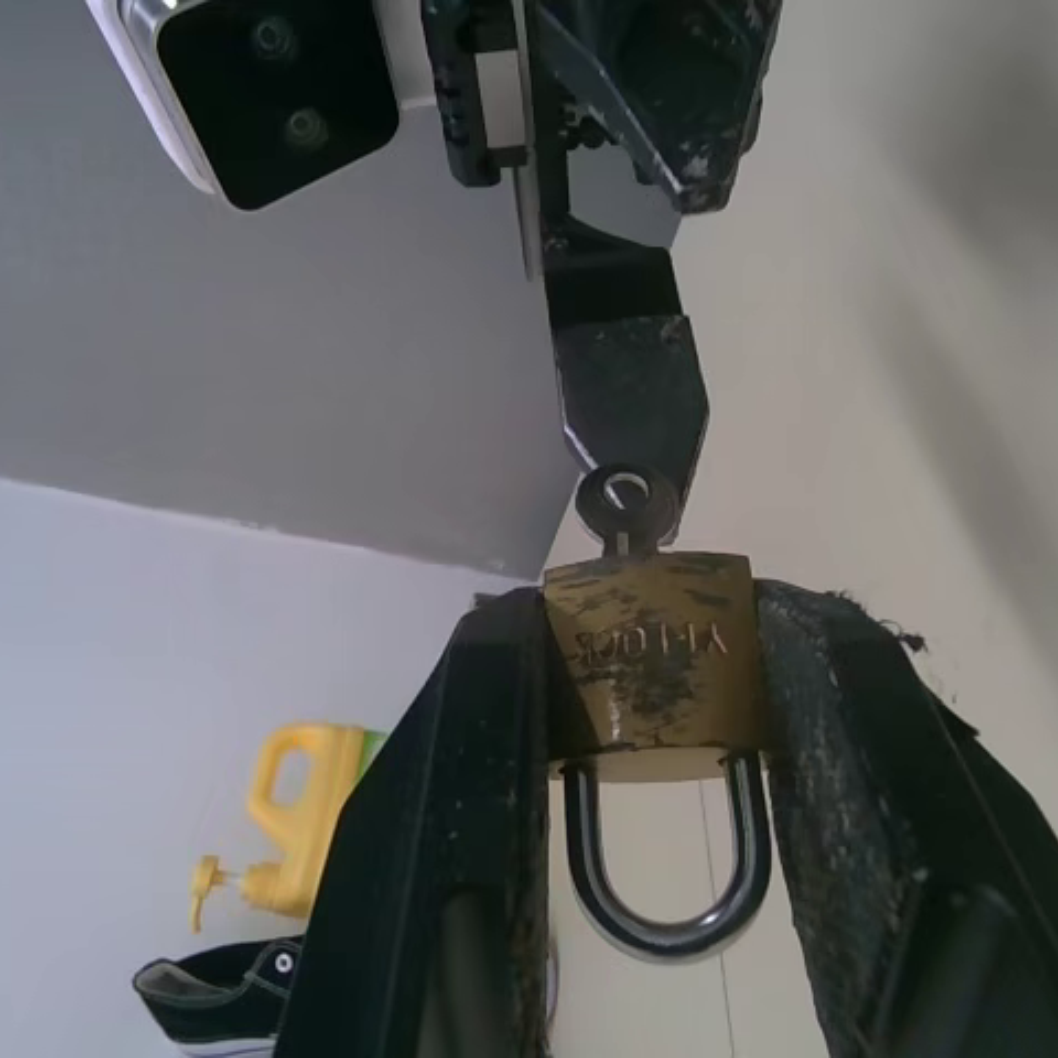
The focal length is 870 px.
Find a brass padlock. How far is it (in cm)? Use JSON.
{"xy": [660, 704], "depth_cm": 8.7}
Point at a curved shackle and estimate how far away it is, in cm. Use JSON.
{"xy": [695, 937], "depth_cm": 9.0}
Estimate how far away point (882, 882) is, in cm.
6.2
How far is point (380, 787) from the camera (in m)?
0.069
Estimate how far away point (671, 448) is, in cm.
13.0
